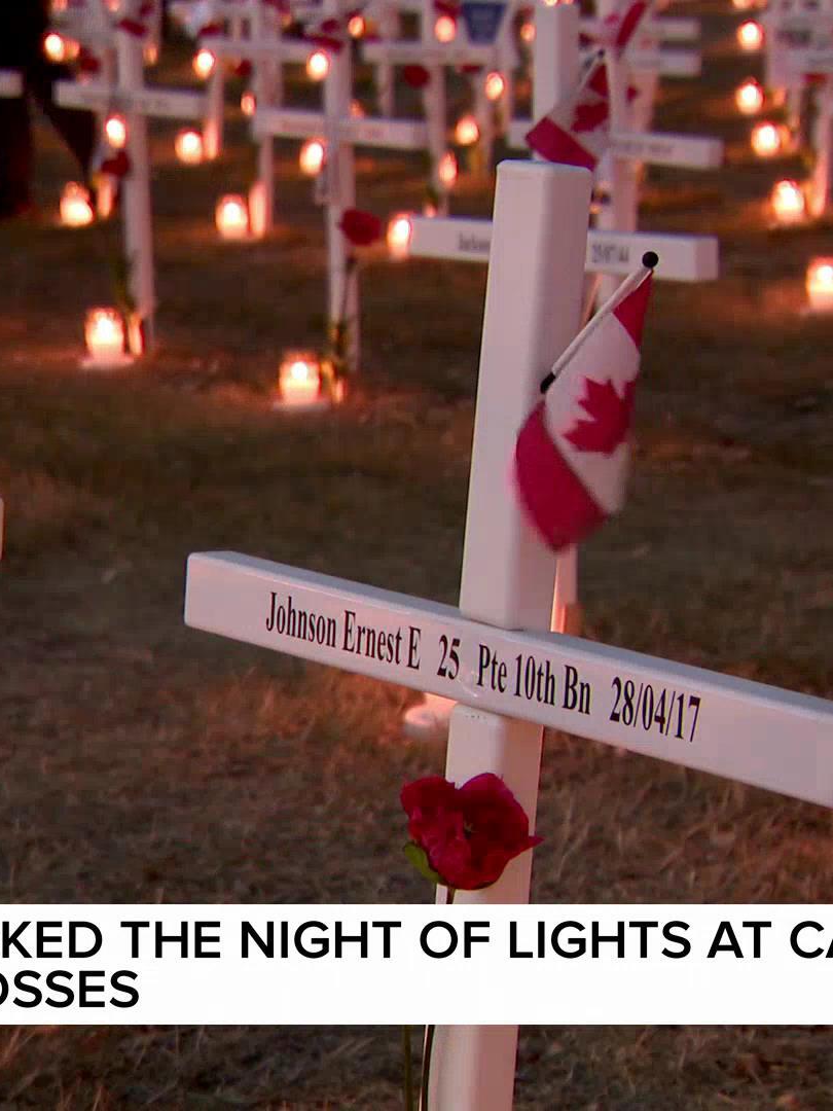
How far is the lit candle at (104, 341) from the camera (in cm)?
1135.2
